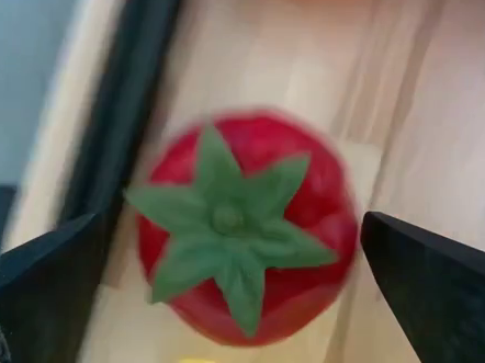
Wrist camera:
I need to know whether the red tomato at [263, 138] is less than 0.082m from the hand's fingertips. yes
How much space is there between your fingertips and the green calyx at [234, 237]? about 2.5cm
